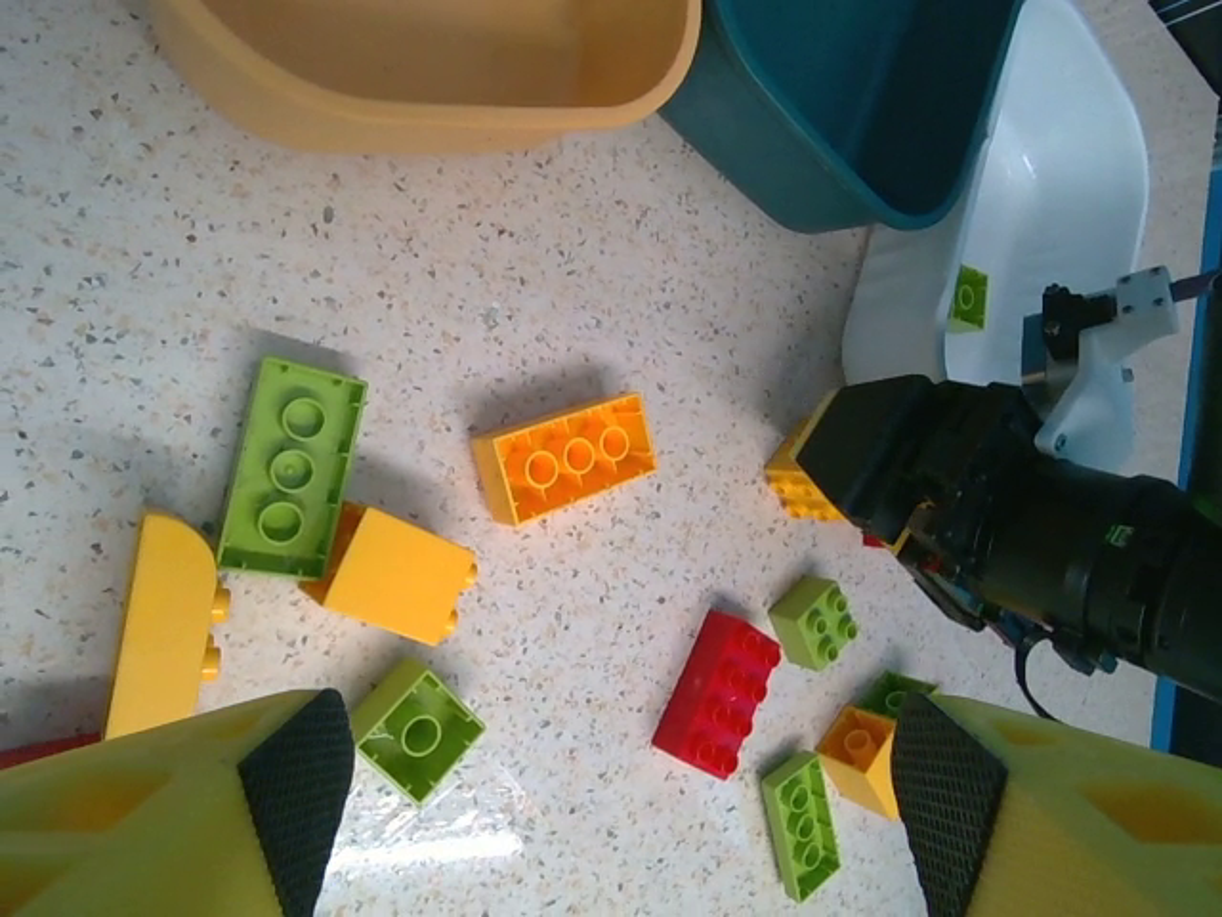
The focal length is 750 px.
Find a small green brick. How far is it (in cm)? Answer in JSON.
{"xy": [415, 725], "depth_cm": 23.9}
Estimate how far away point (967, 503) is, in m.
0.244
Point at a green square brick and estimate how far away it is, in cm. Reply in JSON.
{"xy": [970, 295], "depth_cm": 42.3}
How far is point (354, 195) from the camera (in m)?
0.243
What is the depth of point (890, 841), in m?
0.413
